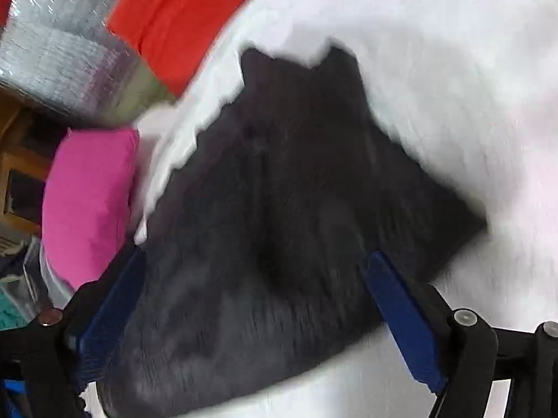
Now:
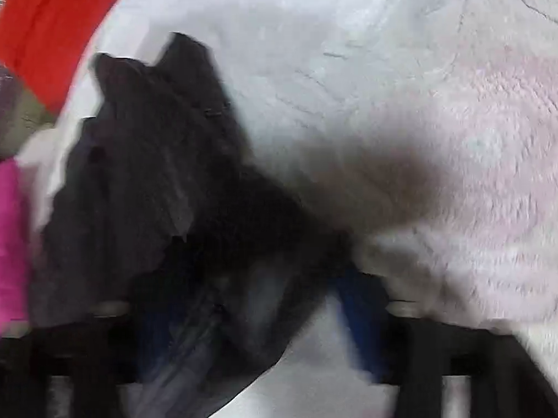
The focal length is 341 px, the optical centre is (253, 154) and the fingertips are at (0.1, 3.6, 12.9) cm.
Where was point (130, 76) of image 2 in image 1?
[283, 71]
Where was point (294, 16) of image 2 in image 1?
[437, 43]
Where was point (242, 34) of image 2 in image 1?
[391, 52]
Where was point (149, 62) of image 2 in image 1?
[305, 62]
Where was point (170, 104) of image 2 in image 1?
[328, 101]
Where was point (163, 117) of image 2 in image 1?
[322, 111]
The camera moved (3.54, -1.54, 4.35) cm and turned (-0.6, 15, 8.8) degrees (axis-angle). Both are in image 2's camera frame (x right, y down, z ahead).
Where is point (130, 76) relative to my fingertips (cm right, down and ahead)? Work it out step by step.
Same point in image 1: (283, 71)
Lens distortion: too large to triangulate
Estimated depth: about 23.1 cm
Right of the camera: about -8.9 cm
Down from the camera: about -5.7 cm
From the fingertips = (right, down, depth) - fingertips = (-8.9, -5.7, 23.1) - (0.1, 3.6, 12.9) = (-9.0, -9.3, 10.2) cm
Between the fingers? no
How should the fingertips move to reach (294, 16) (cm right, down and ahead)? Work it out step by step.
Same point in image 1: (437, 43)
Lens distortion: too large to triangulate
Estimated depth: about 19.1 cm
Right of the camera: about 2.4 cm
Down from the camera: about -8.3 cm
From the fingertips = (right, down, depth) - fingertips = (2.4, -8.3, 19.1) - (0.1, 3.6, 12.9) = (2.3, -11.9, 6.2) cm
Between the fingers? no
